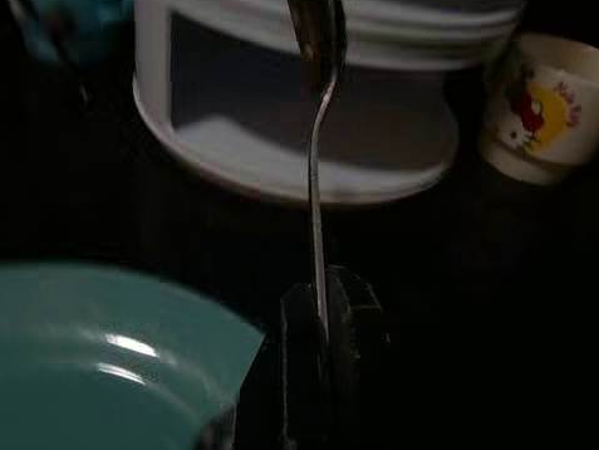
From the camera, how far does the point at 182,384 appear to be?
178mm

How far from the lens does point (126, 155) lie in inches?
12.35

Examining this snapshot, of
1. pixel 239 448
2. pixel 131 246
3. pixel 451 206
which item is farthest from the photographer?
pixel 451 206

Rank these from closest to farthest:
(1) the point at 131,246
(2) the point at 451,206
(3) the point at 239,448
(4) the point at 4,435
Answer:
(3) the point at 239,448
(4) the point at 4,435
(1) the point at 131,246
(2) the point at 451,206

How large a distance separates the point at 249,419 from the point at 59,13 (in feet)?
1.234

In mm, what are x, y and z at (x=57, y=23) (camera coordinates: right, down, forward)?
(-176, -147, 360)

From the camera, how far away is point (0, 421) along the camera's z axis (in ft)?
0.520

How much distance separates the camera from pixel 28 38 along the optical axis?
37.7 centimetres

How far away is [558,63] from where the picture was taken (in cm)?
38.2

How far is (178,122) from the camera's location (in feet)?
1.043

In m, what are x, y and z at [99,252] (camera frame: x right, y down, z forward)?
(-0.098, 0.013, 0.248)

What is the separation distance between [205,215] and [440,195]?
15.9 centimetres

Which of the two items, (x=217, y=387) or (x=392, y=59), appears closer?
(x=217, y=387)

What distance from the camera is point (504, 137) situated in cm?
37.4

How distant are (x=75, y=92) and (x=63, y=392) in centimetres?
24.9

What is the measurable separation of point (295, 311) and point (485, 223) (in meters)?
0.274

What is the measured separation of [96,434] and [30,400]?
25mm

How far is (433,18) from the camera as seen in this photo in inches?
10.01

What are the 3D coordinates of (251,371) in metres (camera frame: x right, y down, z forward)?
(-0.007, 0.022, 0.078)

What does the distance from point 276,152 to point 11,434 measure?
0.205 m

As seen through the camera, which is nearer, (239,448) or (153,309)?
(239,448)

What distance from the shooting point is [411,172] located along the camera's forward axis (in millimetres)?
334

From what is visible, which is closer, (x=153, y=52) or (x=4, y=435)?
(x=4, y=435)
